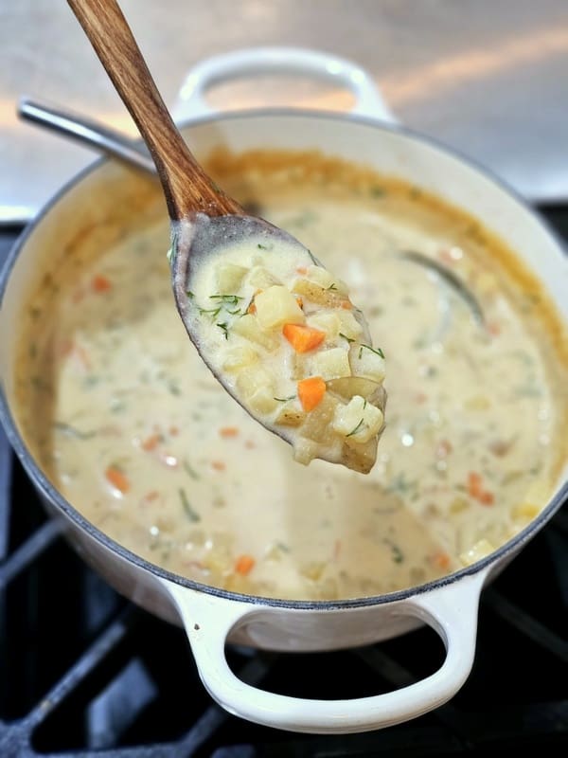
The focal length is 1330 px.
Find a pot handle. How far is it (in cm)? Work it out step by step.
Location: (332, 714)
Endpoints: (199, 666), (471, 658)
Apparent size = sqrt((471 - 199)^2 + (666 - 658)^2) = 272 px
Physical size: about 12.0 cm
Distance = focal length * physical size / apparent size = 1330 * 12.0 / 272 = 58.7 cm
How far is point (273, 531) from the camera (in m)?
0.748
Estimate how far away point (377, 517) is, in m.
0.759
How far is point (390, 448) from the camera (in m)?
0.788
